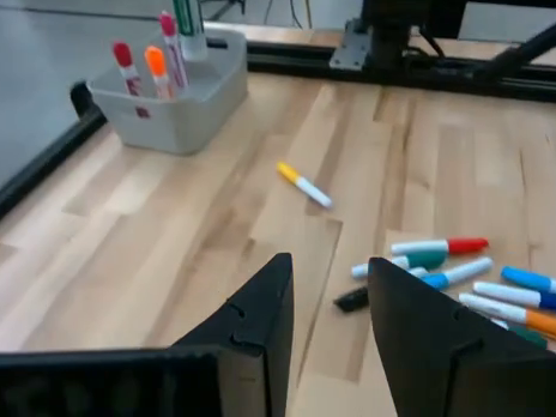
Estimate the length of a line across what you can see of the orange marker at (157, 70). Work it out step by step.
Actual span ≈ 5.8 cm
Opposite edges: (151, 45), (165, 99)
Span in the image = √((165 − 151)² + (99 − 45)²) = 56 px
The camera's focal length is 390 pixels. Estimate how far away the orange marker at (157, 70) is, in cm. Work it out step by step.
Depth = focal length × actual span / span in the image = 390 × 5.8 / 56 = 40.4 cm
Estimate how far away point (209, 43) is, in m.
0.580
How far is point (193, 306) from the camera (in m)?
0.338
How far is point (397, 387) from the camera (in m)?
0.085
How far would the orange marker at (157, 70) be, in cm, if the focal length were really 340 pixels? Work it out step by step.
Depth = focal length × actual span / span in the image = 340 × 5.8 / 56 = 35.2 cm
